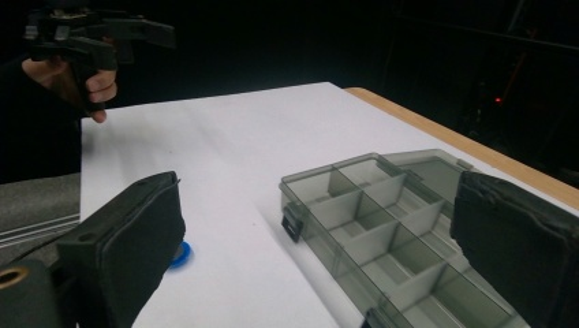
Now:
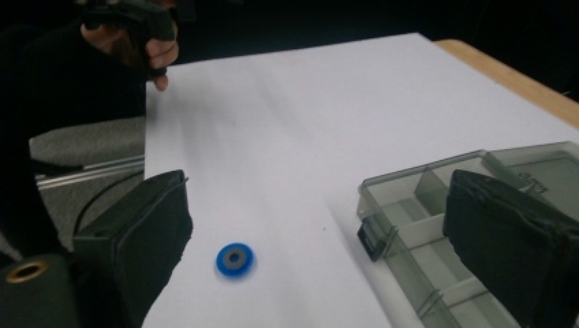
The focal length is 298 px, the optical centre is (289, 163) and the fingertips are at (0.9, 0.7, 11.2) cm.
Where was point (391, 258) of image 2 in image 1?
[311, 239]
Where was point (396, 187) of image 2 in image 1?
[311, 186]
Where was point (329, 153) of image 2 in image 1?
[257, 169]
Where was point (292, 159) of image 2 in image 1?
[224, 175]
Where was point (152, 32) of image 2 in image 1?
[96, 63]
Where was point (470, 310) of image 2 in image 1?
[374, 268]
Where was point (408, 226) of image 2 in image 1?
[317, 205]
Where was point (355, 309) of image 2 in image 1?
[283, 280]
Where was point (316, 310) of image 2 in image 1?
[249, 286]
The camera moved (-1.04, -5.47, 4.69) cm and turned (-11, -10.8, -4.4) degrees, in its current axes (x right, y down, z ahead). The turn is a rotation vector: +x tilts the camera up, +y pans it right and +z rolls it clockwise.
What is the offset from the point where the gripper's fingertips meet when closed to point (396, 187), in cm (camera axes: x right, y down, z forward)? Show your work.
Same point in image 1: (311, 186)
Lens distortion: small
Corrected for the turn = (311, 186) rotated by (11, 10.8, 4.4) degrees = (370, 132)
Disparity in y = 132 - 187 = -55 px
Pixels from centre = 132 - 163 = -31 px
Depth = (focal length · move down - pixels from centre · move ahead) / disparity = (298 · (-5.47) - (-31) · 4.69) / (-55) = (-1630.06 - (-145.39)) / (-55) = -1484.67 / (-55) = 27.0 cm
Right of the camera = (x - centre x) · depth / focal length = (396 - 289) · 27.0 / 298 = 9.7 cm
Down from the camera = (y - centre y) · depth / focal length = (187 - 163) · 27.0 / 298 = 2.2 cm
From the fingertips = (right, down, depth) - fingertips = (9.7, 2.2, 27.0) - (0.9, 0.7, 11.2) = (8.8, 1.5, 15.8) cm
Between the fingers? no
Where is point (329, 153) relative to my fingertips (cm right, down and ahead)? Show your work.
Same point in image 1: (257, 169)
Lens distortion: small
Corrected for the turn = (257, 169) rotated by (11, 10.8, 4.4) degrees = (315, 111)
Disparity in y = 111 - 153 = -42 px
Pixels from centre = 111 - 163 = -52 px
Depth = (focal length · move down - pixels from centre · move ahead) / disparity = (298 · (-5.47) - (-52) · 4.69) / (-42) = (-1630.06 - (-243.88)) / (-42) = -1386.18 / (-42) = 33.0 cm
Right of the camera = (x - centre x) · depth / focal length = (329 - 289) · 33.0 / 298 = 4.4 cm
Down from the camera = (y - centre y) · depth / focal length = (153 - 163) · 33.0 / 298 = -1.1 cm
From the fingertips = (right, down, depth) - fingertips = (4.4, -1.1, 33.0) - (0.9, 0.7, 11.2) = (3.5, -1.8, 21.8) cm
Between the fingers? no
